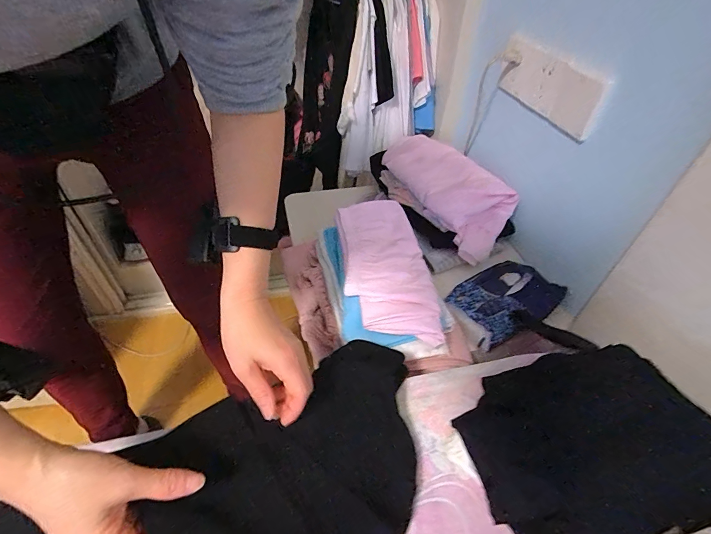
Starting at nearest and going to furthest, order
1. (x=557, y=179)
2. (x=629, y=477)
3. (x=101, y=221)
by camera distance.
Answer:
(x=629, y=477), (x=557, y=179), (x=101, y=221)

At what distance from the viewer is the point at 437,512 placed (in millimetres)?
339

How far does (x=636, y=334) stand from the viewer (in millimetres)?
517

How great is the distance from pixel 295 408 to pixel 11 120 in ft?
1.537

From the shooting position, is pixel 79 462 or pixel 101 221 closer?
pixel 79 462

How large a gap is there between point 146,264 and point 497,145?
40.95 inches

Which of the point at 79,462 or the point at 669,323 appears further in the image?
the point at 669,323

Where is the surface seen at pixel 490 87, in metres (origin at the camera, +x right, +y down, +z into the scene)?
(0.264, -0.350, 0.709)

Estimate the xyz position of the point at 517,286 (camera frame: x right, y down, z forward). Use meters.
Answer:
(0.281, 0.034, 0.630)

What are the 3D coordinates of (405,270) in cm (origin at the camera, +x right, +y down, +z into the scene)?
(7.9, 0.5, 57.7)

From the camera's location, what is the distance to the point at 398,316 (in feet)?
1.696

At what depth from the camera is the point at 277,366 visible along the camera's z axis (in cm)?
34.7

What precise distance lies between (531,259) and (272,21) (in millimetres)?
639

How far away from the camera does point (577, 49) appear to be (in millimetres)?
511

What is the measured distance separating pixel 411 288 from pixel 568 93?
0.373 meters

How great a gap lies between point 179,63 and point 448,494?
59.0 cm

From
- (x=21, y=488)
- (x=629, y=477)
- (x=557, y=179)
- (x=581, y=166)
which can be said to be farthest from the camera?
(x=557, y=179)

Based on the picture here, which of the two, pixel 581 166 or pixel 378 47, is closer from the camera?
pixel 581 166

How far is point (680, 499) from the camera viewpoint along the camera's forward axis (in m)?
0.294

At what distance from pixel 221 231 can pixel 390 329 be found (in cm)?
30.9

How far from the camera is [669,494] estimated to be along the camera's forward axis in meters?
0.298

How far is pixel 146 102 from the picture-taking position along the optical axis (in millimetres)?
482

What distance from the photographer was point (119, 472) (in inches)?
10.91
